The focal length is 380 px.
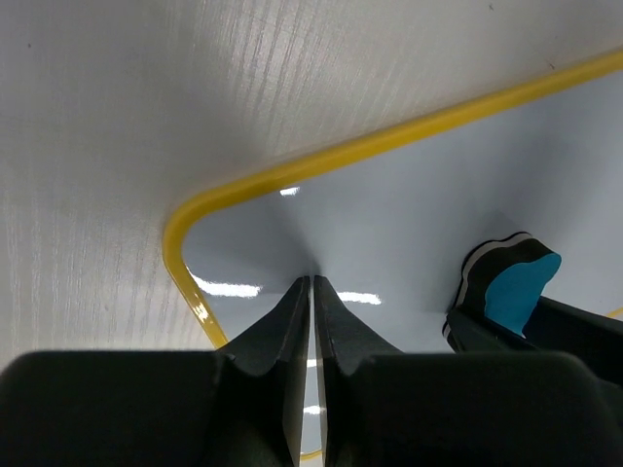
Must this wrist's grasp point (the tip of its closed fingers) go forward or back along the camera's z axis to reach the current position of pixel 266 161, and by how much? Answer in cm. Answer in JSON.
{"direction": "back", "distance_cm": 3.0}

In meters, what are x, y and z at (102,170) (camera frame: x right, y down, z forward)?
(-0.058, -0.019, 0.104)

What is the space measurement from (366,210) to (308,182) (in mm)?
28

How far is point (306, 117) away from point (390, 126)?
31mm

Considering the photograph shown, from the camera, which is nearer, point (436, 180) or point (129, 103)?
point (129, 103)

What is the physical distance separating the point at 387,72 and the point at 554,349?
15.6 cm

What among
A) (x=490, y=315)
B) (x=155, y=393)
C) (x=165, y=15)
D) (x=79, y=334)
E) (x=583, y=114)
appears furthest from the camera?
(x=490, y=315)

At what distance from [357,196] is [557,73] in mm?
86

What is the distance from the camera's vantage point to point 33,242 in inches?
4.29

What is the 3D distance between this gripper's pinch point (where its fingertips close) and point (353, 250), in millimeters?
22

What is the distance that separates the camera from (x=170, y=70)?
0.096 metres

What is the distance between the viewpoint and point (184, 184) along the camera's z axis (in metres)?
0.114

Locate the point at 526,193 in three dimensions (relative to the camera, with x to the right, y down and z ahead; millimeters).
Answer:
(95, -21, 169)

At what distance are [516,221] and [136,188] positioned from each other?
6.39 inches

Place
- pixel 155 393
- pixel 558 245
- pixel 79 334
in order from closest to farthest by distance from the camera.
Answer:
pixel 155 393
pixel 79 334
pixel 558 245

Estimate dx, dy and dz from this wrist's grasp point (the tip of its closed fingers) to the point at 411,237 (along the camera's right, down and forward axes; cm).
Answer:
(4.3, -1.8, 1.2)

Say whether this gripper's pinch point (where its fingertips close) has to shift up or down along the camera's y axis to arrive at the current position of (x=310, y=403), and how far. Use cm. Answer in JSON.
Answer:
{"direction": "down", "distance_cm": 7.4}

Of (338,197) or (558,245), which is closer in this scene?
(338,197)

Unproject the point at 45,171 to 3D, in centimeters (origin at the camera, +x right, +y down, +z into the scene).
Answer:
(-7.1, -1.8, 9.9)

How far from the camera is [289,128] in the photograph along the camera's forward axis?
0.115m

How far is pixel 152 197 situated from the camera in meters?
0.113

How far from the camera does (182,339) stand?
5.99 inches

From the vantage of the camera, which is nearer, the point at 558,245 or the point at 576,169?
the point at 576,169

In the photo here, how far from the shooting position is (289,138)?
11.7 cm

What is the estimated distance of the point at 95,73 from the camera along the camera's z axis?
0.297ft

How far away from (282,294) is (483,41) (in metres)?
0.103

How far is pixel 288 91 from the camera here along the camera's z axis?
0.357 ft
